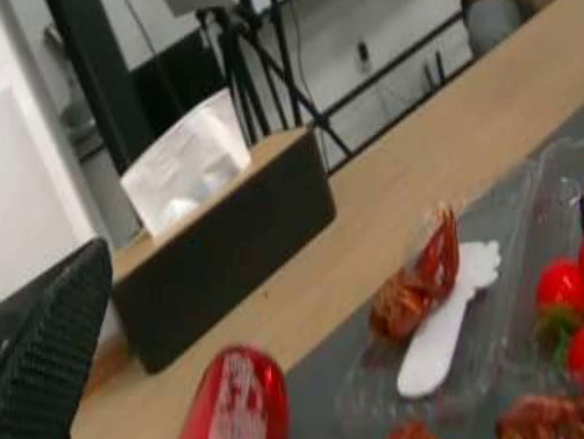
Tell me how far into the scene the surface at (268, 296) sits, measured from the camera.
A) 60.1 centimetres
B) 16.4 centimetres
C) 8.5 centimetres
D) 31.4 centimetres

A

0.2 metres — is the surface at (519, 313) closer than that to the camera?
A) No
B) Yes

A

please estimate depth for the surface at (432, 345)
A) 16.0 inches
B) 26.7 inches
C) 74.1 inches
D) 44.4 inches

A

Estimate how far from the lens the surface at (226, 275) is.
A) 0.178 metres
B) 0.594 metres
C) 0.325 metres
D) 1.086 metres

B

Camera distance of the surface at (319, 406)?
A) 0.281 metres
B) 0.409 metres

B

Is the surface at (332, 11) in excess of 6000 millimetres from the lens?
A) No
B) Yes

A

